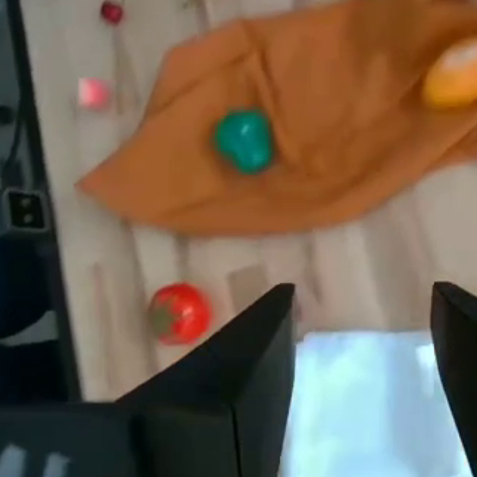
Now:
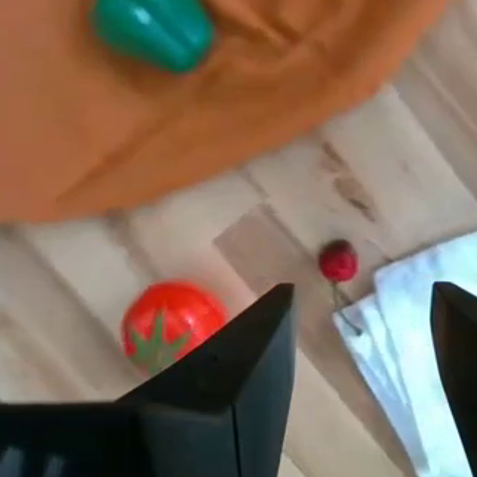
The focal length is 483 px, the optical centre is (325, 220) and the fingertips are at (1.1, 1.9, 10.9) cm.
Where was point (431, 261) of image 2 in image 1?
[339, 340]
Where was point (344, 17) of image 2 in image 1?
[345, 174]
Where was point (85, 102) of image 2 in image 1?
[194, 172]
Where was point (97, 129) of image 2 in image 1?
[195, 187]
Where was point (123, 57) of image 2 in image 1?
[221, 156]
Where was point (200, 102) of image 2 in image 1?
[250, 193]
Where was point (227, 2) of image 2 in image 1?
[284, 146]
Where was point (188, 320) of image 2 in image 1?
[185, 307]
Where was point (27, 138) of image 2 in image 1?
[158, 178]
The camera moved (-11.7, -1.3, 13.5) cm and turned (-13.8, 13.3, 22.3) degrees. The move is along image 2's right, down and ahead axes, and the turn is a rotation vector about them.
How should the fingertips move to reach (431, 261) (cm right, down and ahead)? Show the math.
In image 1: (339, 340)
Lens distortion: small
With the camera's turn undone = (339, 340) rotated by (13.8, -13.3, -22.3) degrees = (251, 232)
Shift in x = 251 - 431 = -180 px
Pixels from centre = 251 - 325 = -74 px
Depth = (focal length · move right - pixels from centre · move ahead) / shift = (483 · (-11.7) - (-74) · 13.5) / (-180) = (-5651.1 - (-999)) / (-180) = -4652.1 / (-180) = 25.8 cm
Right of the camera = (x - centre x) · depth / focal length = (431 - 325) · 25.8 / 483 = 5.7 cm
Down from the camera = (y - centre y) · depth / focal length = (261 - 220) · 25.8 / 483 = 2.2 cm
Offset = (right, down, depth) - fingertips = (5.7, 2.2, 25.8) - (1.1, 1.9, 10.9) = (4.6, 0.3, 14.9) cm
Is that point where the fingertips would close? no
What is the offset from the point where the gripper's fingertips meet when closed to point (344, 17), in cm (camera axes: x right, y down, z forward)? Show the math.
In image 1: (345, 174)
Lens distortion: small
With the camera's turn undone = (345, 174) rotated by (13.8, -13.3, -22.3) degrees = (188, 70)
Shift in x = 188 - 344 = -156 px
Pixels from centre = 188 - 325 = -137 px
Depth = (focal length · move right - pixels from centre · move ahead) / shift = (483 · (-11.7) - (-137) · 13.5) / (-156) = (-5651.1 - (-1849.5)) / (-156) = -3801.6 / (-156) = 24.4 cm
Right of the camera = (x - centre x) · depth / focal length = (344 - 325) · 24.4 / 483 = 1.0 cm
Down from the camera = (y - centre y) · depth / focal length = (17 - 220) · 24.4 / 483 = -10.3 cm
Offset = (right, down, depth) - fingertips = (1.0, -10.3, 24.4) - (1.1, 1.9, 10.9) = (-0.1, -12.2, 13.5) cm
Is that point where the fingertips would close? no
